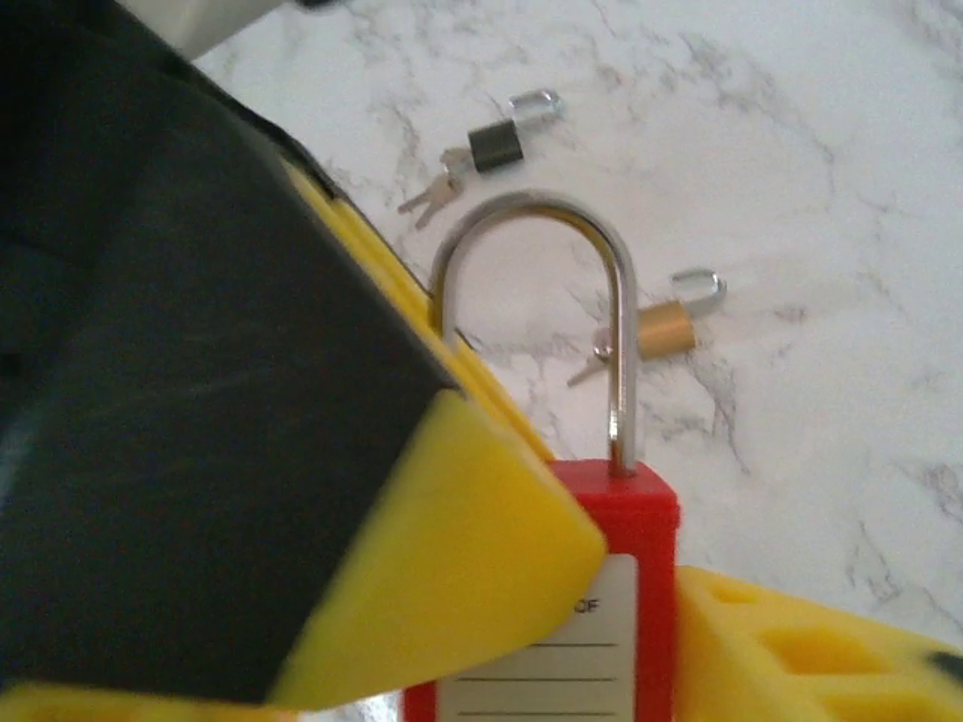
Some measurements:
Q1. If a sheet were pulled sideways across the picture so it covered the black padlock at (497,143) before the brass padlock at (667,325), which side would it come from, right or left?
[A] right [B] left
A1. B

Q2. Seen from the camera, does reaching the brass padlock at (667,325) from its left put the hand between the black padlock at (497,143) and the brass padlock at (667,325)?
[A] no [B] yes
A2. B

